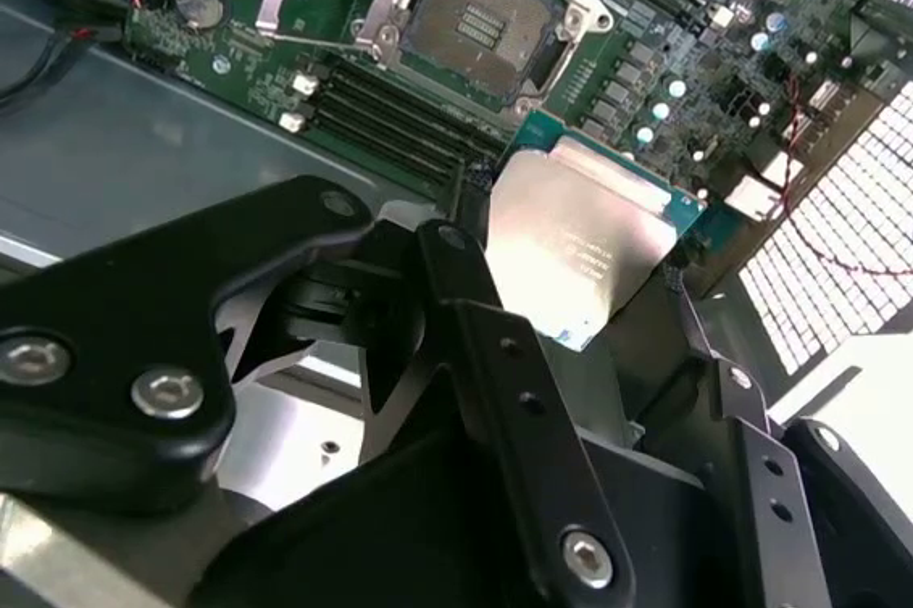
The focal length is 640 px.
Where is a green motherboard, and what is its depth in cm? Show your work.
Position in the image: (396, 31)
Endpoints: (129, 48), (849, 48)
Size in pixels = 849 - 129 = 720 px
Real size ~ 33.3 cm
Depth = focal length * real size / size in pixels = 640 * 33.3 / 720 = 29.6 cm
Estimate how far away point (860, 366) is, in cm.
22.2
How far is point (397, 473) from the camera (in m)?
0.072
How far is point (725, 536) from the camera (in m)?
0.083
